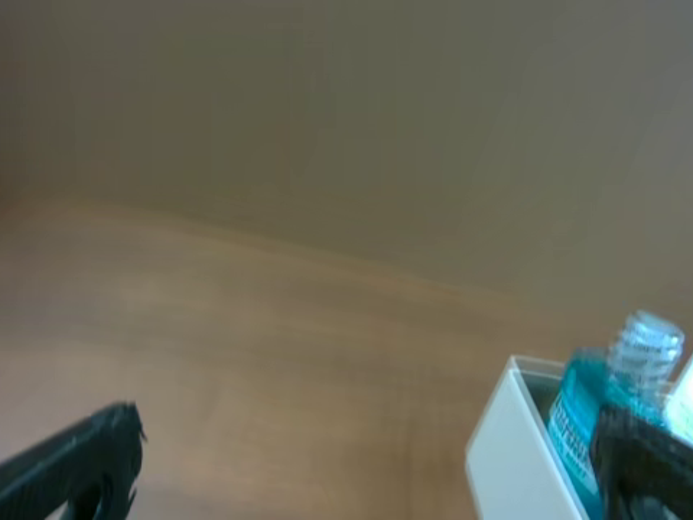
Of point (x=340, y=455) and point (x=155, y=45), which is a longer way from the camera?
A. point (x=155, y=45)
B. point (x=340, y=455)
A. point (x=155, y=45)
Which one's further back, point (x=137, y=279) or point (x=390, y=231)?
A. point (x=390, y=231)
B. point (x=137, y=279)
A. point (x=390, y=231)
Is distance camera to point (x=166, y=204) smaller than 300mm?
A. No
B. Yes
A. No
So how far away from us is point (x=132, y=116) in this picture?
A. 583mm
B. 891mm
A. 583mm
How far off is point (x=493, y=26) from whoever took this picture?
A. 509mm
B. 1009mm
A. 509mm
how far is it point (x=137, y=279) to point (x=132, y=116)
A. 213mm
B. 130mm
A. 213mm
